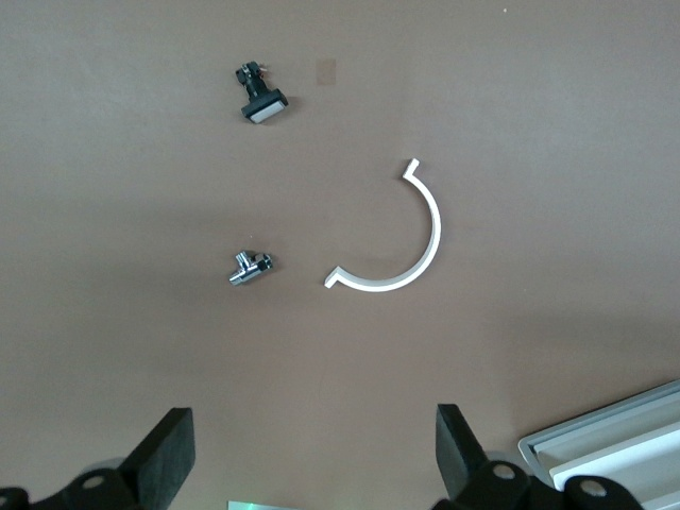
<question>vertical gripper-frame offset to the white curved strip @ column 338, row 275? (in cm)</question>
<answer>0.9 centimetres up</answer>
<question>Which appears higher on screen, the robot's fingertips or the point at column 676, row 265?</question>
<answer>the point at column 676, row 265</answer>
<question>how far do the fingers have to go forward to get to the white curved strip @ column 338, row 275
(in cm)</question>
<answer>37.4 centimetres</answer>
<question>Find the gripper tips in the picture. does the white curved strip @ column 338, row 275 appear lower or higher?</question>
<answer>higher</answer>
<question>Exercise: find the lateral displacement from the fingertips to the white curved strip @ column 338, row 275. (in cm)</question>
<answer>0.3 centimetres to the right</answer>
